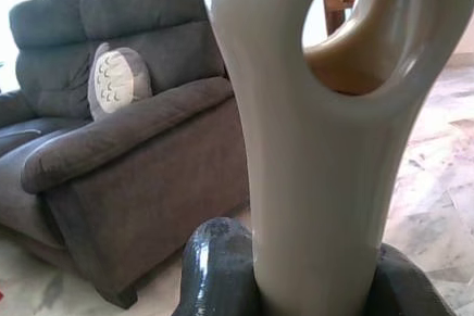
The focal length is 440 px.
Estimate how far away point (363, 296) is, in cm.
9.5
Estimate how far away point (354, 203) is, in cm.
6.2
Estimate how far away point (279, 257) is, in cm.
6.9
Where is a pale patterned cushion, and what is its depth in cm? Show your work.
Location: (122, 75)
Edge pixels: (88, 87), (145, 62)
Span in pixels = sqrt((145 - 88)^2 + (87 - 62)^2) = 62 px
True span: about 21.4 cm
Depth = focal length * true span / span in pixels = 440 * 21.4 / 62 = 151.9 cm
